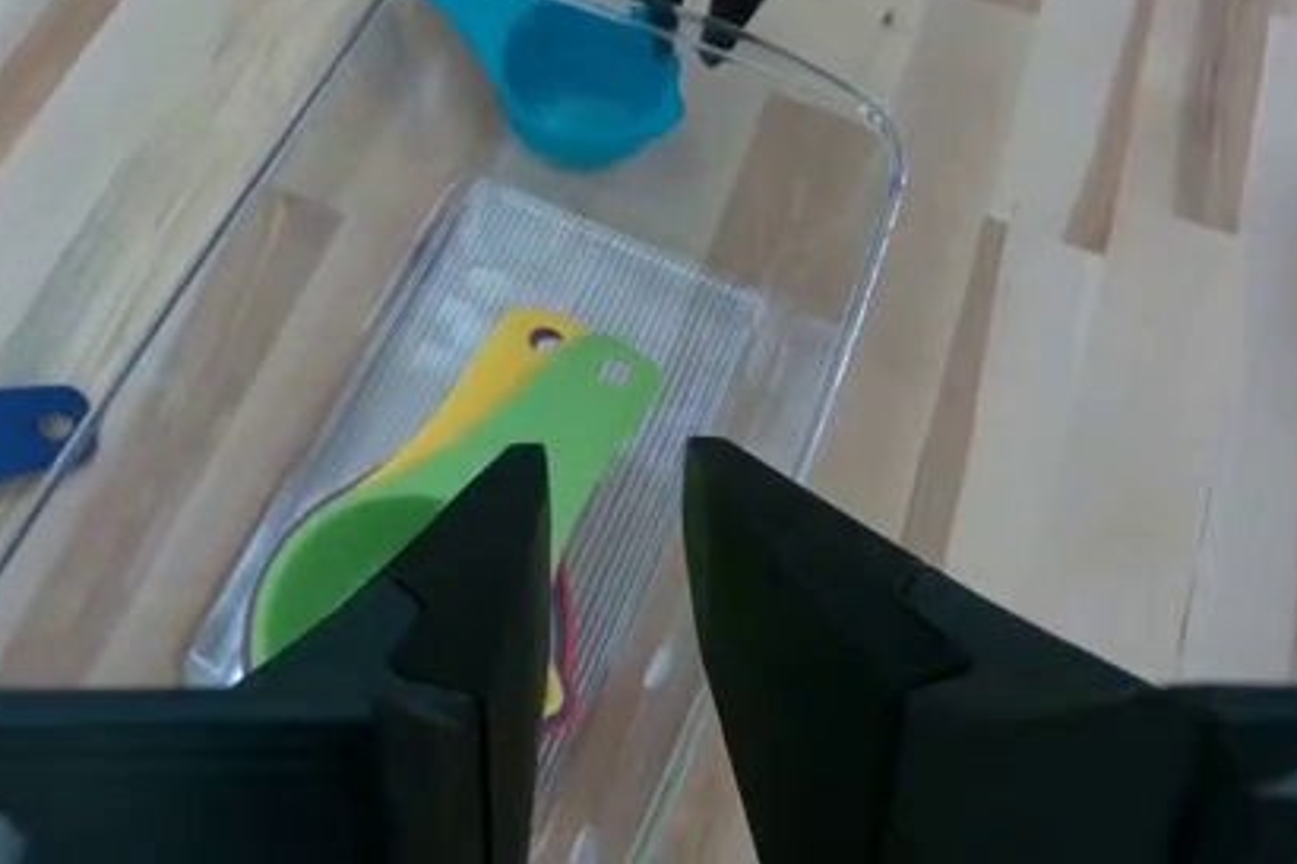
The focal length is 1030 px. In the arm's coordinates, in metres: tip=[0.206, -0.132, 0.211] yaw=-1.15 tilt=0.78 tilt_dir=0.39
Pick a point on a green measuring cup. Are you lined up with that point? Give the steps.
Green measuring cup: at (583, 403)
Where the gripper would land, going straight down: (536, 678)
Gap right in the image ≈ 0.011 m
Gap up in the image ≈ 0.067 m
Image right, in the arm's axes = (cos(yaw), sin(yaw)) = (cos(-1.15), sin(-1.15)) = (0.408, -0.913)
Image up, in the arm's axes = (-sin(yaw), cos(yaw)) = (0.913, 0.408)
Move = gap right × image right + gap up × image up = 0.011 × (0.408, -0.913) + 0.067 × (0.913, 0.408) = (0.066, 0.017) m
Goal = tip + move = (0.206, -0.132) + (0.066, 0.017) = (0.272, -0.115) m
Length of the move = √(0.066² + 0.017²) = 0.068 m
Lined up (within 0.02 m)? 0.068 ≥ 0.02, so no
